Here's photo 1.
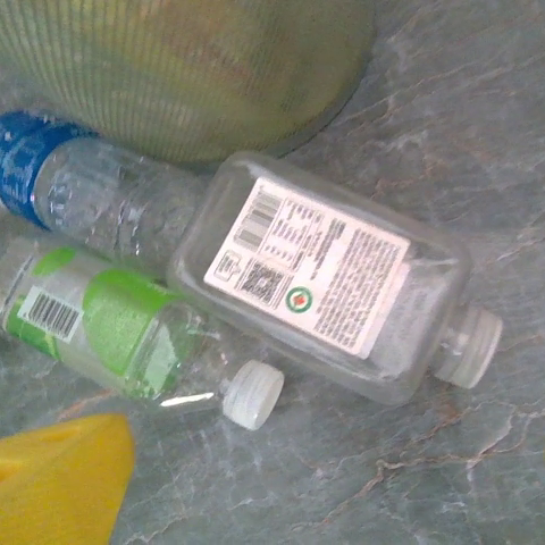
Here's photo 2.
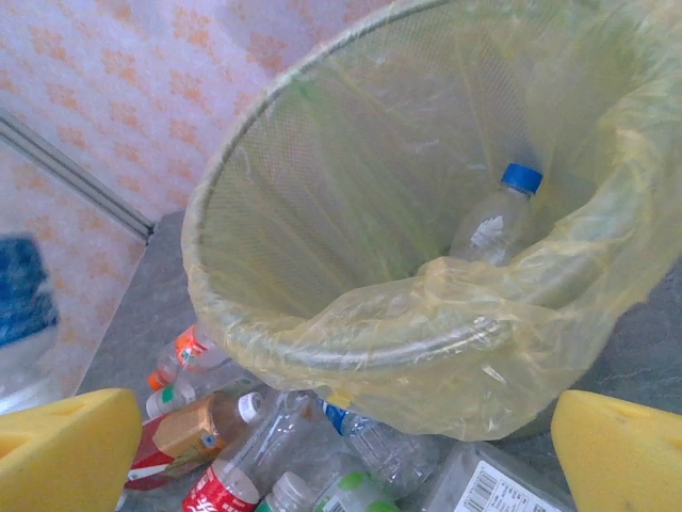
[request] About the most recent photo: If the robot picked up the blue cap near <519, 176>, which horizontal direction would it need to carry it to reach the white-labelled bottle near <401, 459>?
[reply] left
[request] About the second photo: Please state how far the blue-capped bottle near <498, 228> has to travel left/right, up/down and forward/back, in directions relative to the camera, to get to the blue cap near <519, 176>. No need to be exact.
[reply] right: 2 centimeters; up: 4 centimeters; back: 1 centimeter
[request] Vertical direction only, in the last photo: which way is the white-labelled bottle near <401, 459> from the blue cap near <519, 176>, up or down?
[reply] down
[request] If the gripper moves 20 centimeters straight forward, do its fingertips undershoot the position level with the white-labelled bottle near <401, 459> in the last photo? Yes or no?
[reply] no
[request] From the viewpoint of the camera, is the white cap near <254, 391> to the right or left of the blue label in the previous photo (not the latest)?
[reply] right
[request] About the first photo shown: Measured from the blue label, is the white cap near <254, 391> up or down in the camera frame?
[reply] down
